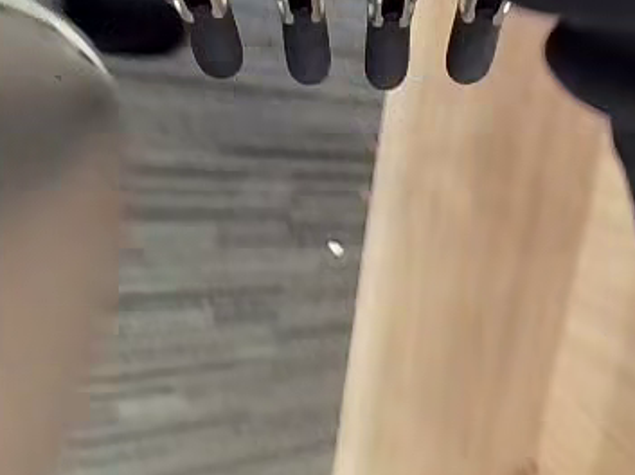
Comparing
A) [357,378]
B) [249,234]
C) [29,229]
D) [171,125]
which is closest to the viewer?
[29,229]

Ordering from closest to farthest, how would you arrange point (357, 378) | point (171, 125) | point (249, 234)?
1. point (171, 125)
2. point (249, 234)
3. point (357, 378)

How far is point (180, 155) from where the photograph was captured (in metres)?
0.62

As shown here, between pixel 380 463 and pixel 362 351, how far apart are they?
0.570ft

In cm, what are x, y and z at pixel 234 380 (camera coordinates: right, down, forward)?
(-10.3, 18.1, 73.8)

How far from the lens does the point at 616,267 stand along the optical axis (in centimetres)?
75.2

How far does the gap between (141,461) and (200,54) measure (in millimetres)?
676

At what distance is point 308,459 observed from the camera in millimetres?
828

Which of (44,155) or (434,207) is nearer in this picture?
(44,155)

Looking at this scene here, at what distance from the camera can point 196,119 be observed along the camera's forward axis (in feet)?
2.00

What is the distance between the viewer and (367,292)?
734mm

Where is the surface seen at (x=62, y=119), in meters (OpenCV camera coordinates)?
(-0.078, -0.037, 0.173)

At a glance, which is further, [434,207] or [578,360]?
[578,360]

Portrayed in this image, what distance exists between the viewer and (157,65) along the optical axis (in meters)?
0.58

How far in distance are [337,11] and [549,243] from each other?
46.4 cm

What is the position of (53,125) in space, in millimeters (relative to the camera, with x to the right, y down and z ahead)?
(-79, -34, 169)

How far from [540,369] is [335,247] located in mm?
415

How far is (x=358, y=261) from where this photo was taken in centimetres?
75.5

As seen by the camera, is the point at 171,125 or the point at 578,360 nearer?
the point at 171,125

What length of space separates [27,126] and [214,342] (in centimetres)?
57.6

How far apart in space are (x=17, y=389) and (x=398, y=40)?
0.445 ft

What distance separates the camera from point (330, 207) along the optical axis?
71.0cm

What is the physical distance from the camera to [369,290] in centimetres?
73.4
